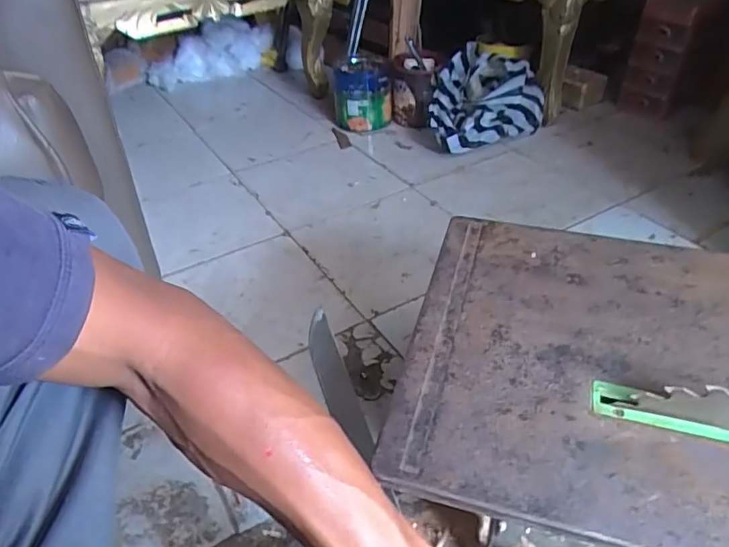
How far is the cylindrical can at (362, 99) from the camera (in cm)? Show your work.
Edges: (361, 57), (361, 132)
Physical size ≈ 19.8 cm
Apparent size = 132 − 57 = 75 px
Focal length ≈ 530 px
Depth = focal length × physical size / apparent size = 530 × 19.8 / 75 = 139.9 cm
